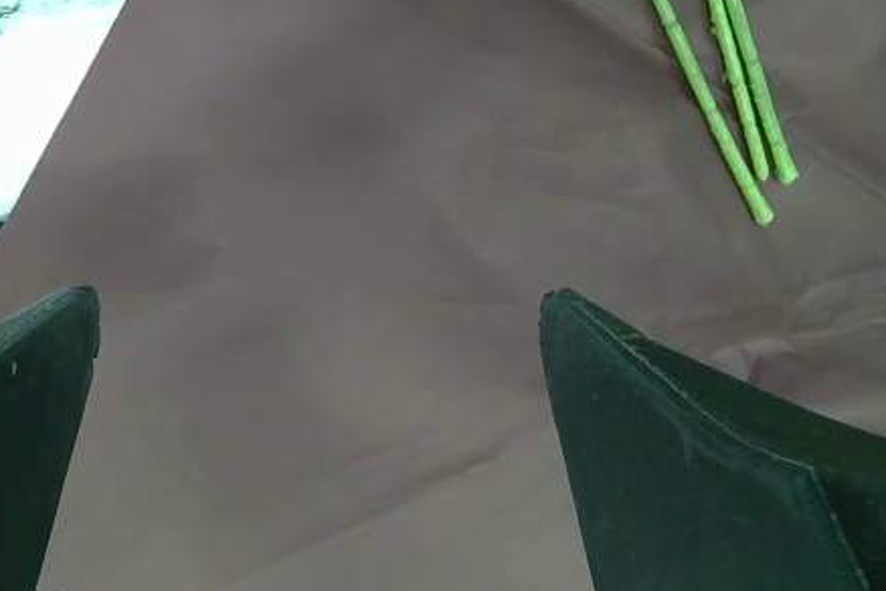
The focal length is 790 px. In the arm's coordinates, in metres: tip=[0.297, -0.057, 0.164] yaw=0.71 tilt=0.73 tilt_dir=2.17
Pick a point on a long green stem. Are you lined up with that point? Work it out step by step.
Long green stem: pixel (759, 207)
Where the gripper would land if lowered vertically: (294, 198)
Gap right in the image ~ 0.186 m
Gap up in the image ~ -0.008 m
Image right, in the arm's axes = (cos(yaw), sin(yaw)) = (cos(0.71), sin(0.71)) = (0.758, 0.652)
Image up, in the arm's axes = (-sin(yaw), cos(yaw)) = (-0.652, 0.758)
Move = gap right * image right + gap up * image up = 0.186 * (0.758, 0.652) + (-0.008) * (-0.652, 0.758) = (0.146, 0.115) m
Target = tip + move = (0.297, -0.057) + (0.146, 0.115) = (0.443, 0.058) m
Distance to move = sqrt(0.146**2 + 0.115**2) = 0.186 m
Lined up (within 0.02 m)? 0.186 >= 0.02, so no
